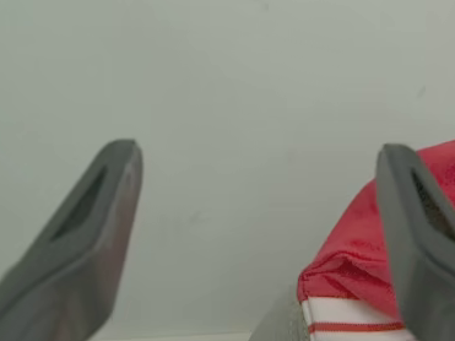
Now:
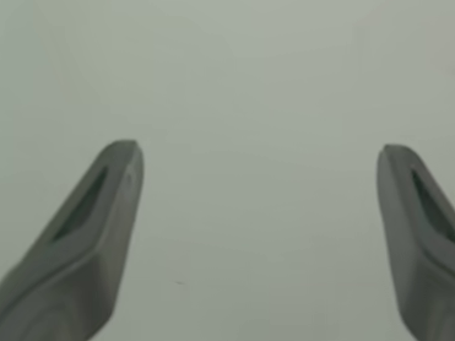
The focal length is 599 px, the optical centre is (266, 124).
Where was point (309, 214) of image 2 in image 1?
[38, 157]
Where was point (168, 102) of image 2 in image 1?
out of view
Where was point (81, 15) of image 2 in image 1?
out of view
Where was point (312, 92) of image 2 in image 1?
out of view
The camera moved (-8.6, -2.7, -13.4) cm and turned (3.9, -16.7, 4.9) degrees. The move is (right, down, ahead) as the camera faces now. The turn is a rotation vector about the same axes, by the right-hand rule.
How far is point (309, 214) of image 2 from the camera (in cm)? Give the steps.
Match in image 1: (38, 157)
Lens distortion: small
Corrected for the turn = (38, 157) rotated by (-3.9, 16.7, -4.9) degrees = (227, 206)
Shift in x = 227 - 309 = -82 px
Pixels from centre = 227 - 266 = -39 px
Depth = (focal length * move right - pixels from centre * move ahead) / shift = (599 * (-8.6) - (-39) * (-13.4)) / (-82) = (-5151.4 - 522.6) / (-82) = -5674 / (-82) = 69.2 cm
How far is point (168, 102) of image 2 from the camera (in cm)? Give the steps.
Match in image 1: out of view, so can't triangulate
Estimated depth: about 67.1 cm
